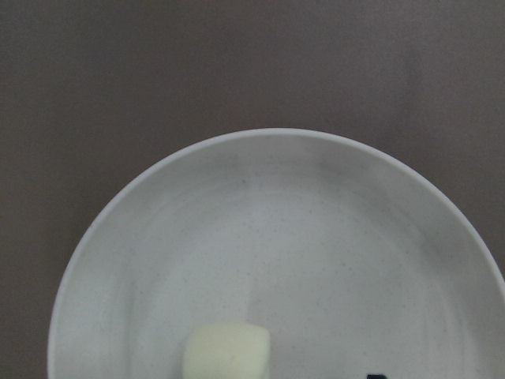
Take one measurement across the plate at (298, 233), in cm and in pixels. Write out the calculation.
Real size ≈ 17.3 cm
Edge pixels: (73, 253), (489, 253)
Size in pixels = 489 - 73 = 416 px
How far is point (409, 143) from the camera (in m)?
0.178
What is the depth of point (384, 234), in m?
0.172
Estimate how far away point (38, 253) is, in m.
0.191
